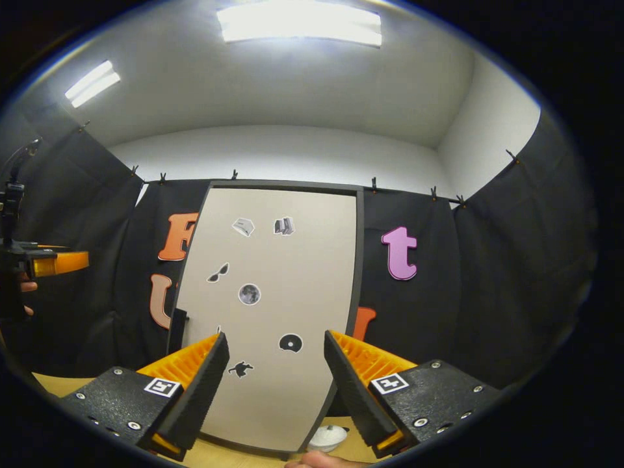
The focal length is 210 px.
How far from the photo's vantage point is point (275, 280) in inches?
16.86

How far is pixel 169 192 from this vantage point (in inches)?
42.62

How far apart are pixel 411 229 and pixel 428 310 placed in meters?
0.524

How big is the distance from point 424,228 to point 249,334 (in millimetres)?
1145

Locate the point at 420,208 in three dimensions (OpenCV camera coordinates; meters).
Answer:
(0.704, -0.181, 1.206)

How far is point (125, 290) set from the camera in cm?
72.9

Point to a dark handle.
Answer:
[179, 323]

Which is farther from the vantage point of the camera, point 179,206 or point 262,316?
point 179,206

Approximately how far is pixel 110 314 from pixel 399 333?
1.519 metres

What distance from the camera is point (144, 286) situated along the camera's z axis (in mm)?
790

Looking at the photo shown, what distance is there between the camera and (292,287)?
0.424m

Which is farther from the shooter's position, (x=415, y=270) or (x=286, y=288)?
(x=415, y=270)

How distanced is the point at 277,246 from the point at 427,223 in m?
1.060

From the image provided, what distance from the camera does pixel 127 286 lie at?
2.436ft

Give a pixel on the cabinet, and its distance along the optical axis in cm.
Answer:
(272,312), 39.8 cm

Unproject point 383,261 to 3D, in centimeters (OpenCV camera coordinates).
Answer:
(37.7, 15.9, 104.5)

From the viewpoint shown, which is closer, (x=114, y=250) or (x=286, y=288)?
(x=286, y=288)

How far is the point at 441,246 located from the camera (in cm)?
101.5

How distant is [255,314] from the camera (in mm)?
392

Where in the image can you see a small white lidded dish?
[328, 437]
